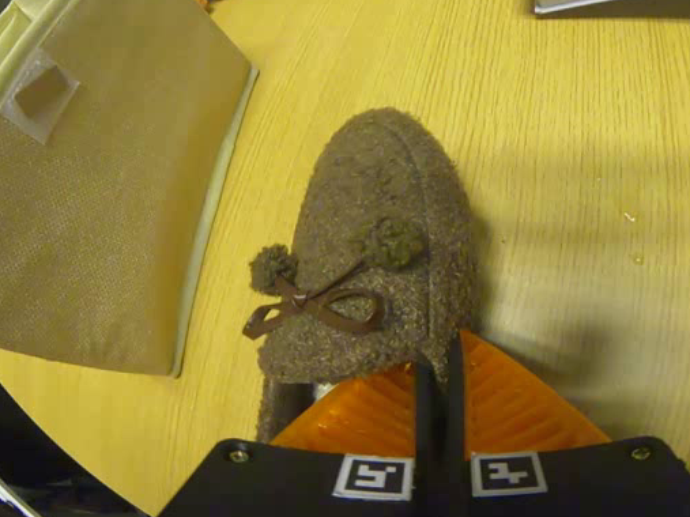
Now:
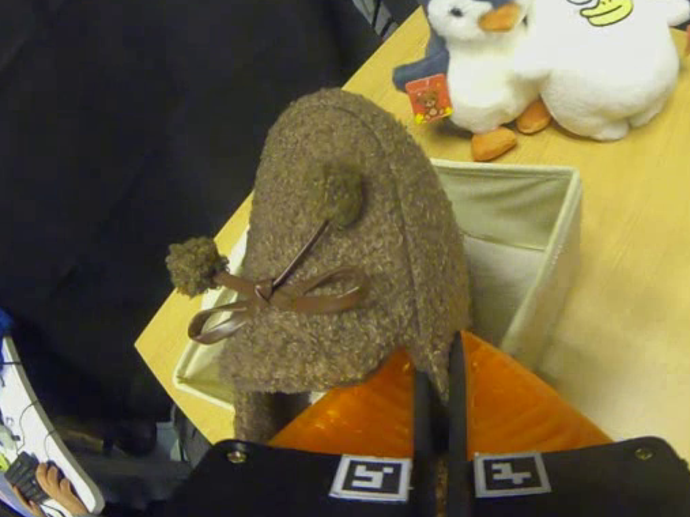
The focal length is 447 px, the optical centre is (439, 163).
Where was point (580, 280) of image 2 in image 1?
[269, 86]
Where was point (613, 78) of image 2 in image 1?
out of view
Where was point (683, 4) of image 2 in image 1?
out of view
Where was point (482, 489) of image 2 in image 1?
on the gripper
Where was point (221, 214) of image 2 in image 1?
hidden
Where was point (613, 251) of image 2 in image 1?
[299, 49]
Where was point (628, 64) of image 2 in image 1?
out of view
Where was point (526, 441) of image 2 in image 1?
on the gripper
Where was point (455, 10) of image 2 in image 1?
out of view
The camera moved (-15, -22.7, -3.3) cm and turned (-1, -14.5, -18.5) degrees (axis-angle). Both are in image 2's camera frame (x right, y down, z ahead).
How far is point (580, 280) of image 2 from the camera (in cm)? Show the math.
In image 1: (269, 86)
Lens distortion: too large to triangulate
Depth by eye ≈ 38.7 cm
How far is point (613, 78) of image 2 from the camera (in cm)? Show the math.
In image 1: out of view, so can't triangulate
Depth by eye ≈ 37.5 cm
